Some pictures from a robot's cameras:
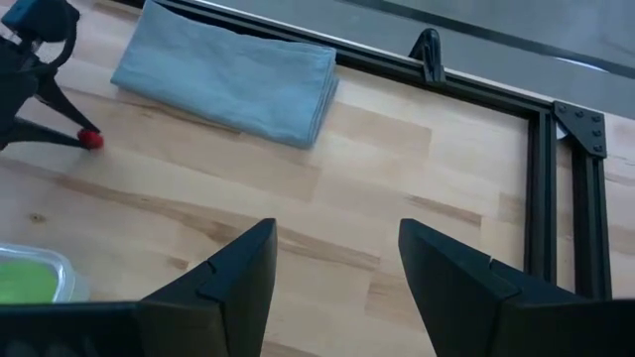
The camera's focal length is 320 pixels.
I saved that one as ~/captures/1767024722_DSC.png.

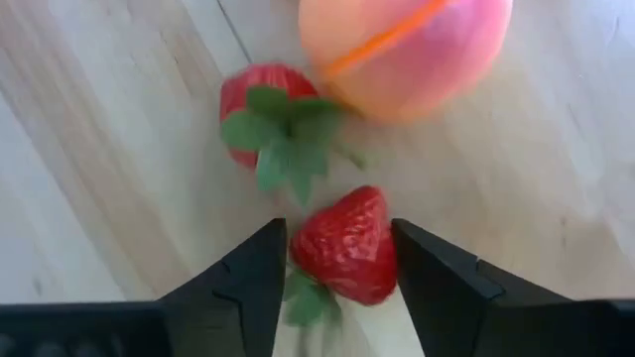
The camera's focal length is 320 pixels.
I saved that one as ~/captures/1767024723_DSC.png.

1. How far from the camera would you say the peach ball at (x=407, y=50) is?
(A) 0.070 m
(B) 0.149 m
A
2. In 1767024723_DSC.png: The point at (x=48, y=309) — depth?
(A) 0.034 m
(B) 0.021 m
A
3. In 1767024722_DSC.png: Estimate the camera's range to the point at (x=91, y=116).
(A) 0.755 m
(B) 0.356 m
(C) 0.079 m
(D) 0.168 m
B
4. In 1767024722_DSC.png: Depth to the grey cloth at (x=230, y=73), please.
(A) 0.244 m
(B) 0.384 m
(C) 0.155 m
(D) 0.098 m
B
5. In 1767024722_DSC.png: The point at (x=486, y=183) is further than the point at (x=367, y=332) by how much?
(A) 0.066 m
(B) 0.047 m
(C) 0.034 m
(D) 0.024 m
A
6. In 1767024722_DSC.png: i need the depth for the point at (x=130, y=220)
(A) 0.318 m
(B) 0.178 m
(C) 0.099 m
A
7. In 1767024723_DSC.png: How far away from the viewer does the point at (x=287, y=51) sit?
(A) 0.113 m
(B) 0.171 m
A
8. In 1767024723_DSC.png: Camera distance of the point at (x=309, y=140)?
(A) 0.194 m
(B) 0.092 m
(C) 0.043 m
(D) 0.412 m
B
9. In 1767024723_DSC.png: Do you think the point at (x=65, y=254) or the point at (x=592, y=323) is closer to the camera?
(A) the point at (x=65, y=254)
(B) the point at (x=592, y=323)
B
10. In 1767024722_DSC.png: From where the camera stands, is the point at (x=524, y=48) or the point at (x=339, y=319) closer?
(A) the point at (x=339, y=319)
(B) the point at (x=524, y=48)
A
